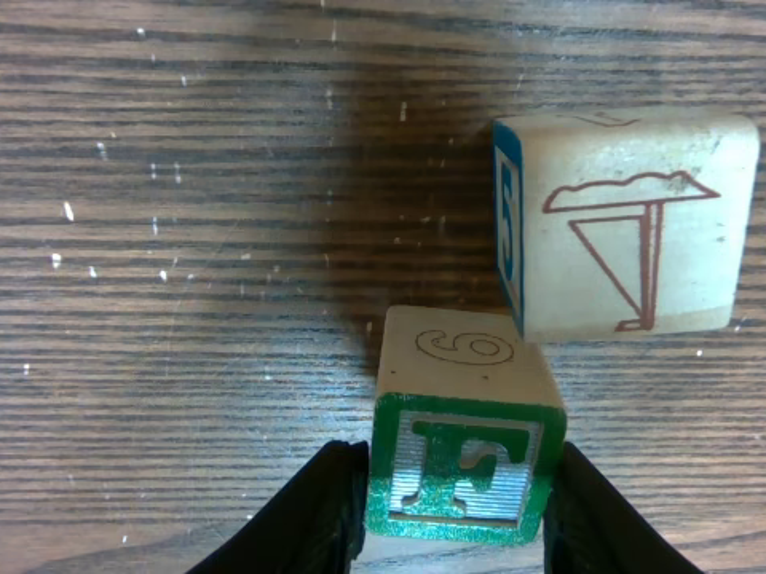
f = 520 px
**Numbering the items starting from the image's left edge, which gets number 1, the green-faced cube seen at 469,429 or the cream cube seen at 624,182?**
the green-faced cube

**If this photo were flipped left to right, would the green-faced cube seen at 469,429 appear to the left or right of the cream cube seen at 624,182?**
right

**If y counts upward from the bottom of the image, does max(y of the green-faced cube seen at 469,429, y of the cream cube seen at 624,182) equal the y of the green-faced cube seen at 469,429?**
no

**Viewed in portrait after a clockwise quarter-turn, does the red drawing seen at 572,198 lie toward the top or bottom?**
bottom

